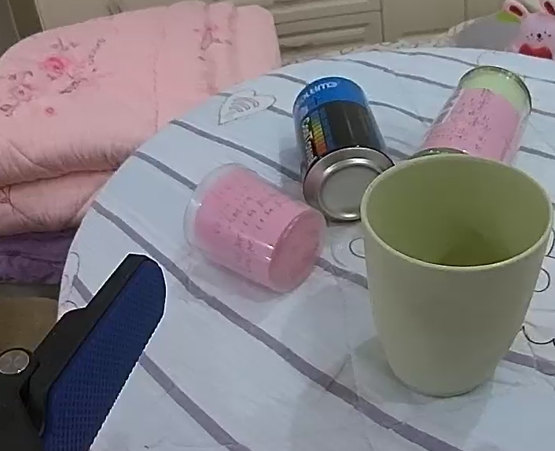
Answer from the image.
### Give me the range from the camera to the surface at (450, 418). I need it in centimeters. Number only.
21.5

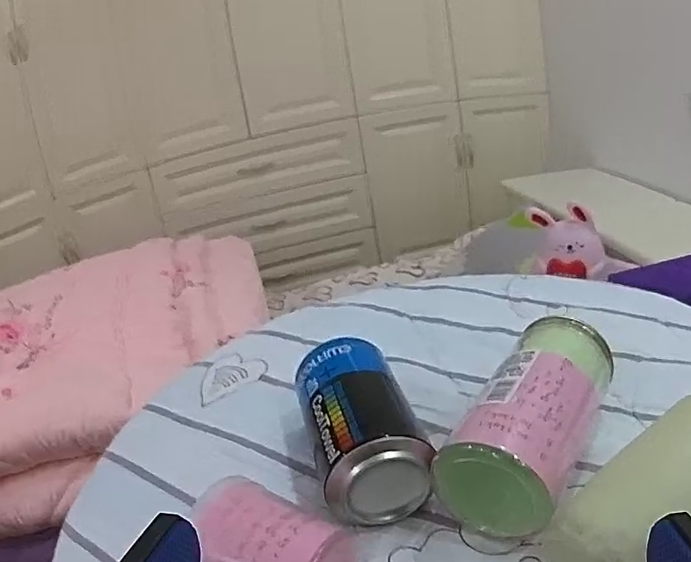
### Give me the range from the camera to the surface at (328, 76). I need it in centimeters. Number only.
191.8

